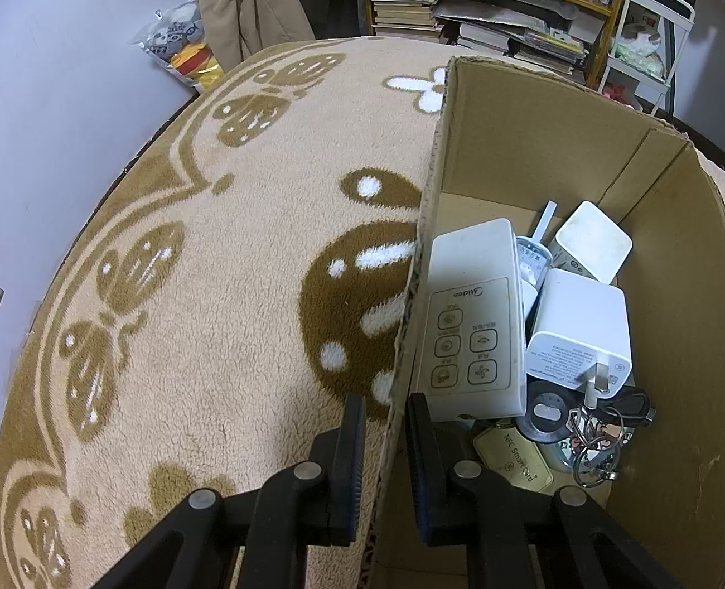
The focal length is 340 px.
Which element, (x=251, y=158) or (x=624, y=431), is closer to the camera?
(x=624, y=431)

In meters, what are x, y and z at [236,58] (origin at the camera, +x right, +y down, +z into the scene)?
(-0.380, -0.700, 0.795)

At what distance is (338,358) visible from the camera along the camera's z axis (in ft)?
0.61

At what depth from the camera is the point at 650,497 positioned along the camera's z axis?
10.3 cm

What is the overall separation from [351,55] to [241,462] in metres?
0.42

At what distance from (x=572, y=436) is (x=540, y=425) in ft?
0.07

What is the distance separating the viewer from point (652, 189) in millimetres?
148

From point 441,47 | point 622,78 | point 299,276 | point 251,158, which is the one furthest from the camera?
point 622,78

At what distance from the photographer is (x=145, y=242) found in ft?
0.84

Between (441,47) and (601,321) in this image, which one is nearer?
(601,321)

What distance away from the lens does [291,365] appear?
0.19 metres

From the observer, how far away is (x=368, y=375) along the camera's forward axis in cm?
18.0

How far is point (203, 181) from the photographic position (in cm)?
27.2

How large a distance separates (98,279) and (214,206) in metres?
0.14

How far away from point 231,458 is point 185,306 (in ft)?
0.35

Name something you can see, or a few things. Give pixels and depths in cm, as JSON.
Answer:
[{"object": "NFC card tag", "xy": [517, 457], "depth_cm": 15.4}, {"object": "white Midea control", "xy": [467, 331], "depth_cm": 13.9}, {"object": "white charger plug", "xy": [579, 326], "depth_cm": 13.4}, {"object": "open cardboard box", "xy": [679, 298], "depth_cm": 12.1}, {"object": "white square case", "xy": [593, 242], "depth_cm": 17.4}]

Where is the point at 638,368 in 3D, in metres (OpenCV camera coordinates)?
(0.159, 0.040, 0.148)

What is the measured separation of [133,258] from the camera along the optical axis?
0.25m
